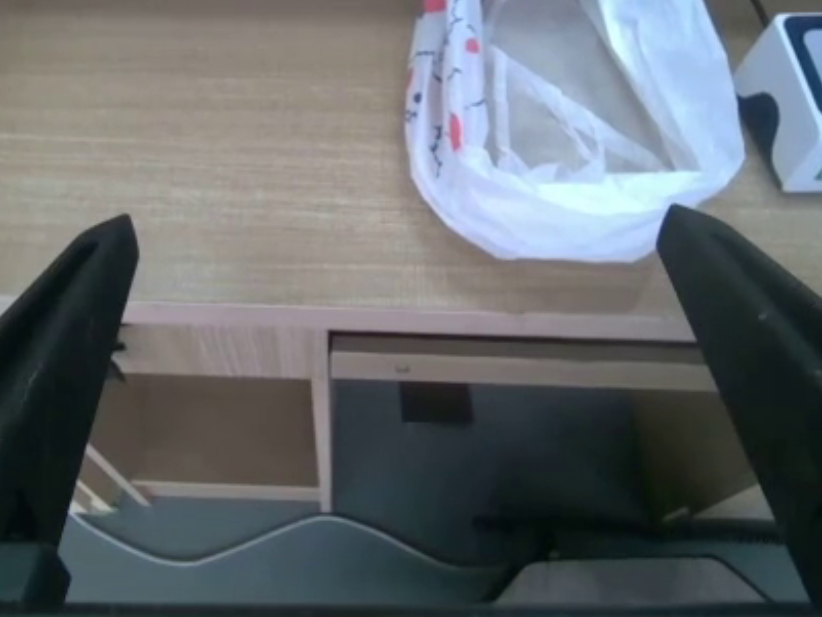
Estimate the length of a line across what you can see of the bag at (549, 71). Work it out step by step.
Real size: about 20.4 cm
Edges: (411, 71), (728, 71)
Apparent size = 728 - 411 = 317 px
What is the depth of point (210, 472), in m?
0.929
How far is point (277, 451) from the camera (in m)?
0.947
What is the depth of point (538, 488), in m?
1.035
